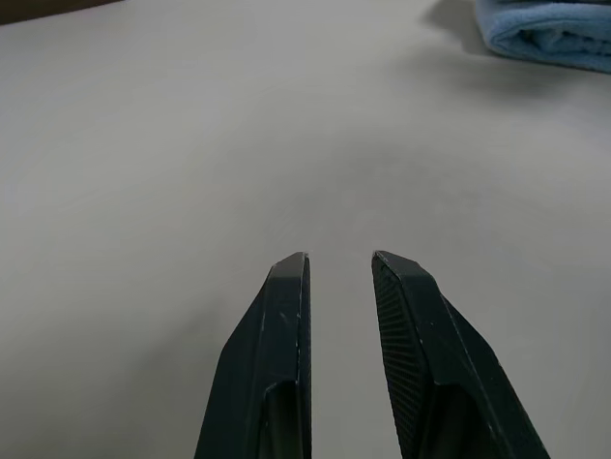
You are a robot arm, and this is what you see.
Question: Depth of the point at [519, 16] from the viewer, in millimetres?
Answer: About 327 mm

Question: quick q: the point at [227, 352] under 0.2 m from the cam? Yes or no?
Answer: Yes

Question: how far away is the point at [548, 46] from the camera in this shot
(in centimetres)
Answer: About 33.4 cm

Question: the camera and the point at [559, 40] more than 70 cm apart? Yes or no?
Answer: No

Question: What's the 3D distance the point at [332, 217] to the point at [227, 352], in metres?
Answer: About 0.125 m

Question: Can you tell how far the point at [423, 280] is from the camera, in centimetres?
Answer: About 7.6 cm

